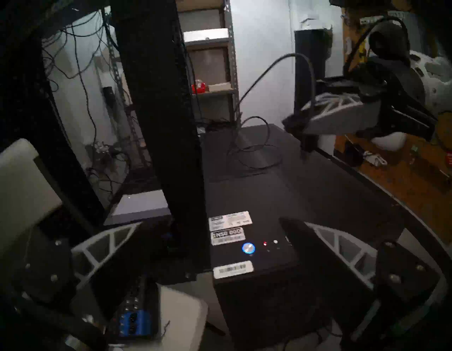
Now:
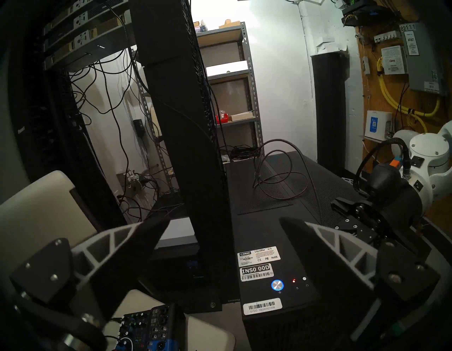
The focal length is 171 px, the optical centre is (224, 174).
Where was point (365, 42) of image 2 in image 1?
[350, 23]
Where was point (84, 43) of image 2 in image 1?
[59, 8]
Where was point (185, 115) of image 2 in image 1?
[156, 74]
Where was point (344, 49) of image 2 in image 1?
[328, 27]
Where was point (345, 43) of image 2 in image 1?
[329, 22]
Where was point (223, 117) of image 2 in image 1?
[199, 86]
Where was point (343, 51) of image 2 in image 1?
[326, 30]
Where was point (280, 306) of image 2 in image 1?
[251, 269]
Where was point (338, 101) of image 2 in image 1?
[317, 79]
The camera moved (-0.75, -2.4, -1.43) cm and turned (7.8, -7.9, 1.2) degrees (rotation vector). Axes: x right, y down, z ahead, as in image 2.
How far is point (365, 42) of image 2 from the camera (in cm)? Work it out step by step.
Match in image 1: (350, 23)
Lens distortion: too large to triangulate
Depth by eye ≈ 95.0 cm
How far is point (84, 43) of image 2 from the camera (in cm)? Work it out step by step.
Match in image 1: (59, 8)
Lens distortion: too large to triangulate
Depth by eye ≈ 46.9 cm
